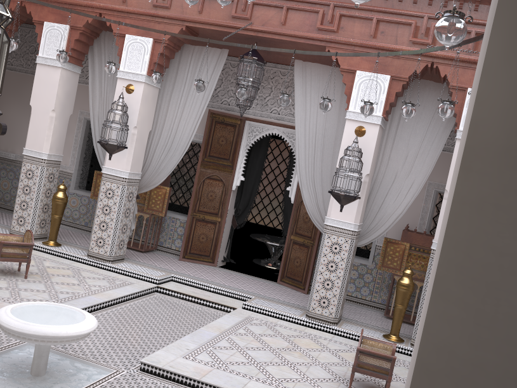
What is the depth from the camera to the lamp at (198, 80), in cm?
374.8
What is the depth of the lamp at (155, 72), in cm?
379.8
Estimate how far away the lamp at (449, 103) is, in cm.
260.1
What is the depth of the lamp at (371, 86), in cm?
314.0
